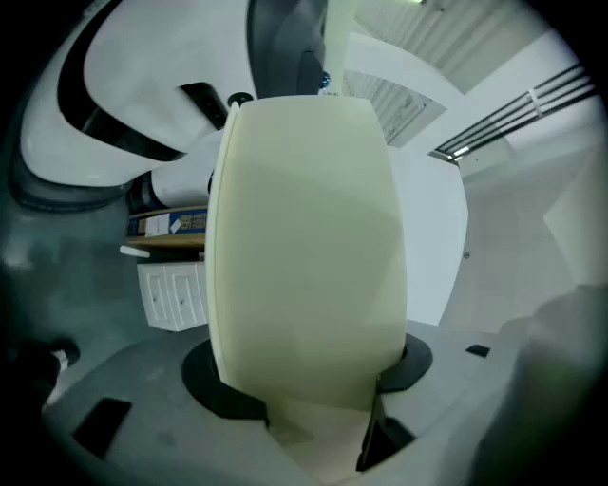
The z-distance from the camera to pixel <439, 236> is 137.2 centimeters.
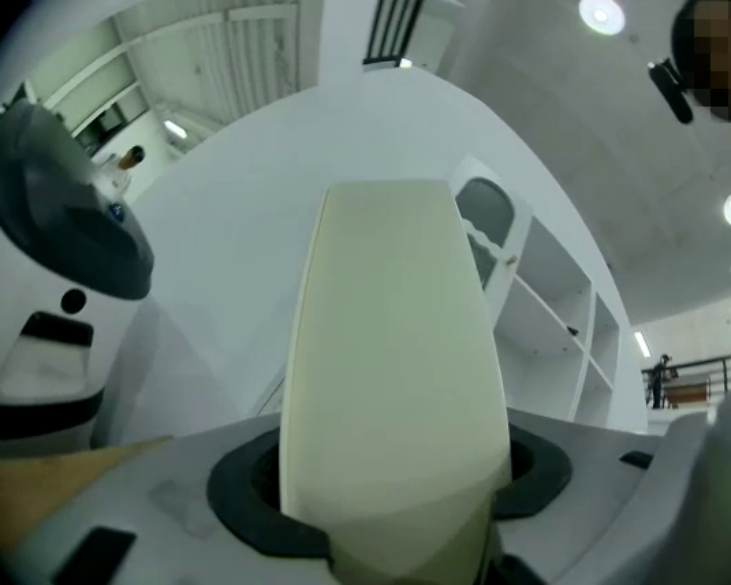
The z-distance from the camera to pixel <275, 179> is 72.4 centimeters.
